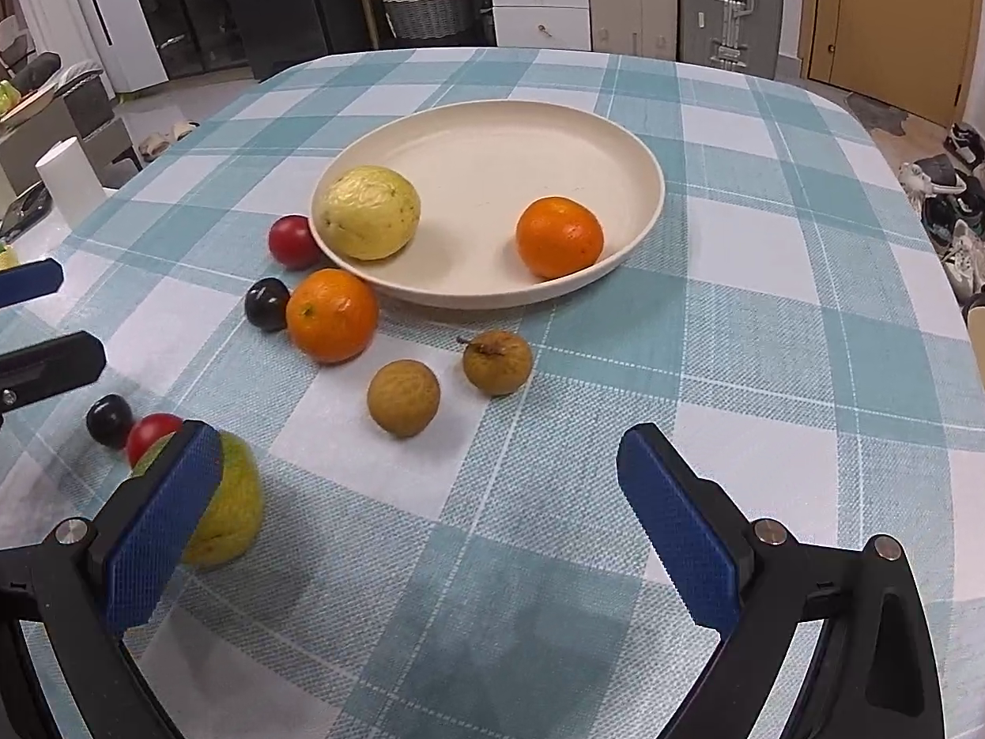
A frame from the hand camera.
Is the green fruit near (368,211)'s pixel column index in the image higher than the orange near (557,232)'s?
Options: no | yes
no
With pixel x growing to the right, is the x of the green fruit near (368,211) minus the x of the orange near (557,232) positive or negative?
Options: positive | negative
negative
